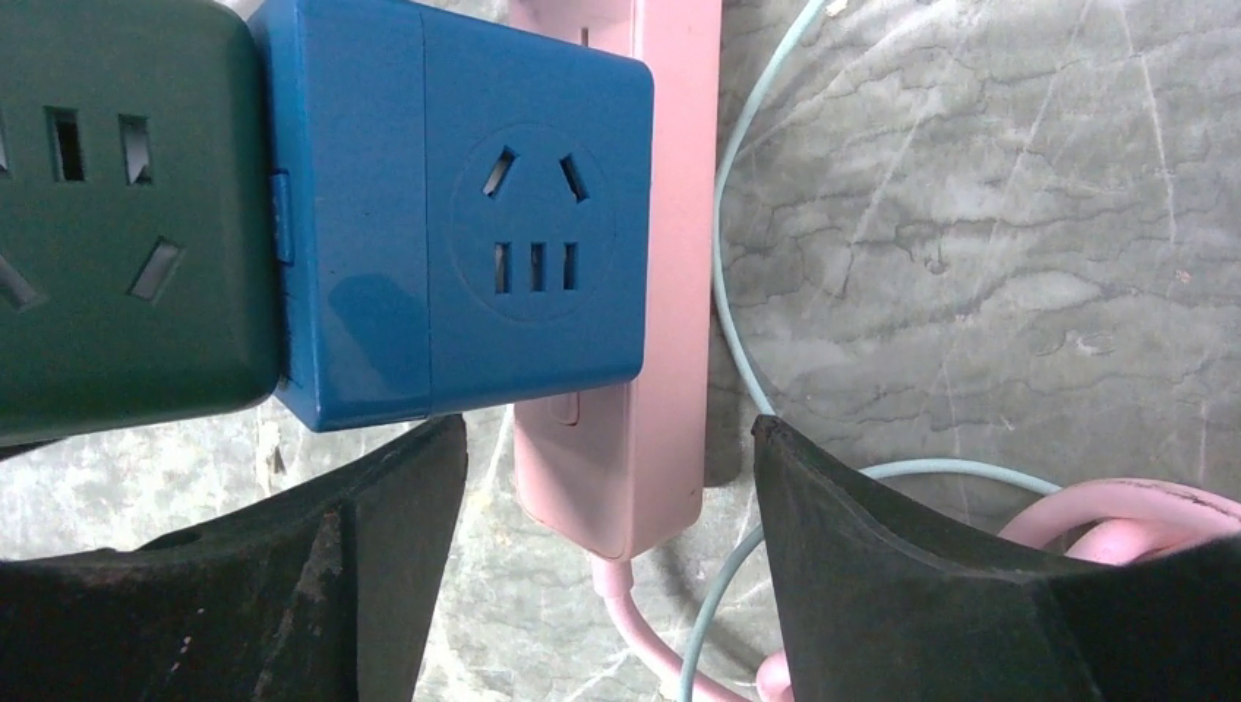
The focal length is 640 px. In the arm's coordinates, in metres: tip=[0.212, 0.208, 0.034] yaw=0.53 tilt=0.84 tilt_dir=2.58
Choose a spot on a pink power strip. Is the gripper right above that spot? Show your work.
Pink power strip: pixel (609, 442)
Spot straight below the gripper: (607, 427)
Offset right in the image ≈ 0.007 m
Offset up in the image ≈ 0.000 m
Image right, in the arm's axes = (cos(yaw), sin(yaw)) = (cos(0.53), sin(0.53)) = (0.863, 0.506)
Image up, in the arm's axes = (-sin(yaw), cos(yaw)) = (-0.506, 0.863)
Move = offset right × image right + offset up × image up = 0.007 × (0.863, 0.506) + 0.000 × (-0.506, 0.863) = (0.006, 0.004) m
Goal = tip + move = (0.212, 0.208) + (0.006, 0.004) = (0.218, 0.212) m
Distance to move = √(0.006² + 0.004²) = 0.007 m
Lined up (within 0.02 m)? 0.007 < 0.02, so yes
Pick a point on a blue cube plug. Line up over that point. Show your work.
Blue cube plug: pixel (463, 125)
Spot straight below the gripper: (607, 427)
Offset right in the image ≈ 0.006 m (as if seen from straight overhead; perspective puts the point's pixel left of the landing spot)
Offset up in the image ≈ 0.059 m
Image right, in the arm's axes = (cos(yaw), sin(yaw)) = (cos(0.53), sin(0.53)) = (0.863, 0.506)
Image up, in the arm's axes = (-sin(yaw), cos(yaw)) = (-0.506, 0.863)
Move = offset right × image right + offset up × image up = 0.006 × (0.863, 0.506) + 0.059 × (-0.506, 0.863) = (-0.025, 0.054) m
Goal = tip + move = (0.212, 0.208) + (-0.025, 0.054) = (0.187, 0.262) m
Distance to move = √((-0.025)² + 0.054²) = 0.060 m
Already lined up (within 0.02 m)? 0.060 ≥ 0.02, so no
